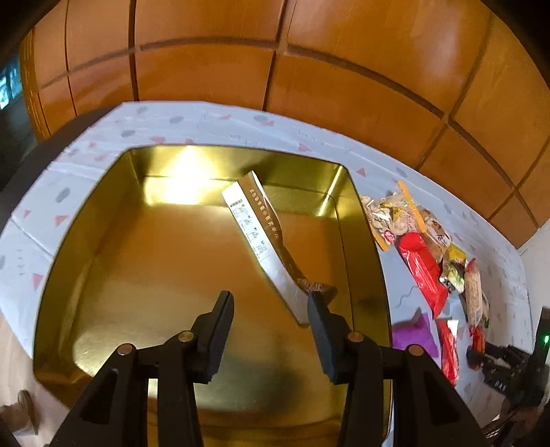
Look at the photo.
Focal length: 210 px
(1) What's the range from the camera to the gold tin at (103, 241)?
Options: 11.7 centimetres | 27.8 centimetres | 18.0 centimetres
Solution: 18.0 centimetres
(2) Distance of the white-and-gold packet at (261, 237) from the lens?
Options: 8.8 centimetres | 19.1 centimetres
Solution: 19.1 centimetres
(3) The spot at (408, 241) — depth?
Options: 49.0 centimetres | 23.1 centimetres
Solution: 23.1 centimetres
